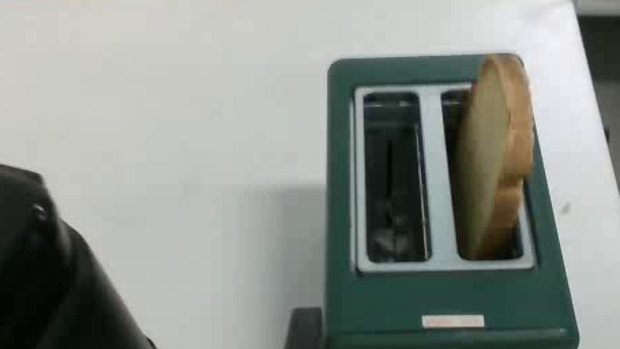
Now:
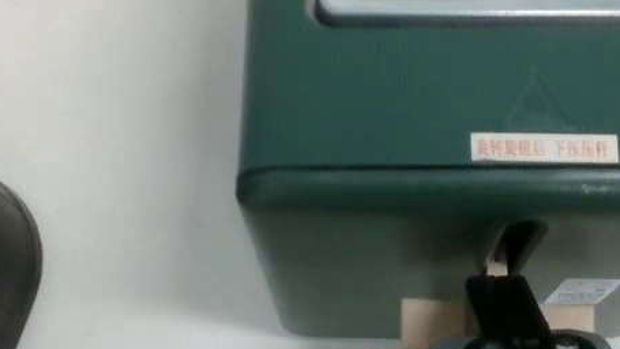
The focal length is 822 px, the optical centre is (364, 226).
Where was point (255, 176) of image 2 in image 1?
[332, 339]
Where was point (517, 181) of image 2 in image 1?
[443, 336]
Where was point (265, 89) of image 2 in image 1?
[335, 302]
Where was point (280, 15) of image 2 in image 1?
[340, 272]
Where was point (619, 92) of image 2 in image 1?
[485, 299]
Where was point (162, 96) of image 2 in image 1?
[256, 327]
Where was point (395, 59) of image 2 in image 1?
[390, 288]
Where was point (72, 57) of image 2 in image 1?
[202, 307]
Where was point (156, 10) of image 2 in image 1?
[251, 278]
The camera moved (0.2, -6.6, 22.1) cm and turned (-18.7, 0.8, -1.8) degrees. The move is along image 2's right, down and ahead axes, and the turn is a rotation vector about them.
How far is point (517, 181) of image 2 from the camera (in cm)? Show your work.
Same point in image 1: (443, 336)
Lens distortion: small
Without the rotation = (443, 336) rotated by (18.7, -0.8, 1.8) degrees = (433, 67)
Shift in y = 67 - 181 = -114 px
Pixels from centre = 67 - 226 = -159 px
Depth = (focal length * move down - pixels from centre * move ahead) / shift = (822 * (-6.6) - (-159) * 22.1) / (-114) = (-5425.2 - (-3513.9)) / (-114) = -1911.3 / (-114) = 16.8 cm
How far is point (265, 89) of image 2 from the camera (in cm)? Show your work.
Same point in image 1: (335, 302)
Lens distortion: small
Without the rotation = (335, 302) rotated by (18.7, -0.8, 1.8) degrees = (324, 29)
Shift in y = 29 - 89 = -60 px
Pixels from centre = 29 - 226 = -197 px
Depth = (focal length * move down - pixels from centre * move ahead) / shift = (822 * (-6.6) - (-197) * 22.1) / (-60) = (-5425.2 - (-4353.7)) / (-60) = -1071.5 / (-60) = 17.9 cm
